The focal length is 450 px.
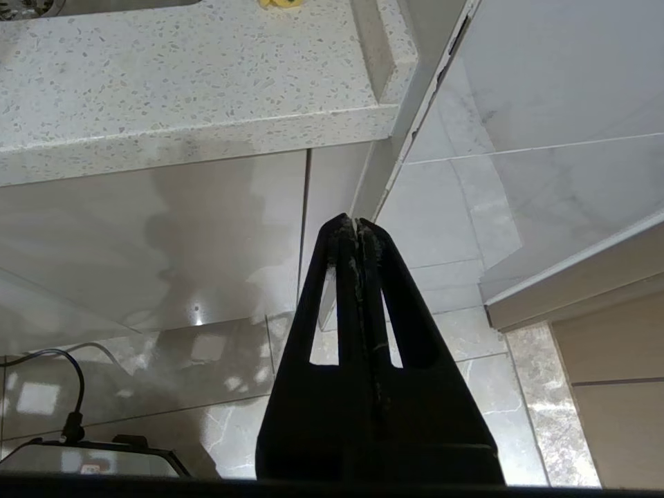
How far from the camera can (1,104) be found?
0.262 metres

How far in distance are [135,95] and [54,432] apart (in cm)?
86.7

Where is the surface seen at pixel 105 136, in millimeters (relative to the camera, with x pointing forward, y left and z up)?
(258, 135, 67)

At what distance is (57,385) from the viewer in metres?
0.882

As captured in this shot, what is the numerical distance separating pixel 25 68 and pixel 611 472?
1.085 metres

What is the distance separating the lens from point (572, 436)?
0.899 metres

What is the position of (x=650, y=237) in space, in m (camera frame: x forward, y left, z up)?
(0.579, -0.405, 0.015)

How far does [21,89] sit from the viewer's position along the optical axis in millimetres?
266

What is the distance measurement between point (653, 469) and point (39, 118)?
3.301 feet

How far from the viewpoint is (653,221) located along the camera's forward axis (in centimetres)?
57.0

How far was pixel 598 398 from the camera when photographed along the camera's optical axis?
855 mm

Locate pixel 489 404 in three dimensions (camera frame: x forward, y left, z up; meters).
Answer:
(0.914, -0.319, -0.317)

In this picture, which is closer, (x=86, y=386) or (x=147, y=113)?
(x=147, y=113)

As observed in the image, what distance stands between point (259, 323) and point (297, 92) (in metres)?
0.713

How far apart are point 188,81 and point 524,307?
2.452 ft

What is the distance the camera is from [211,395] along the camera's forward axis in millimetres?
884

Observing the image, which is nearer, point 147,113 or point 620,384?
point 147,113

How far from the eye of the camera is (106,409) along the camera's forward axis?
864 mm

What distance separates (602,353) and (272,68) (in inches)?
31.96

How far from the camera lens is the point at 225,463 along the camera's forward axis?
0.850m

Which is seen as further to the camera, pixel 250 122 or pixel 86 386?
pixel 86 386
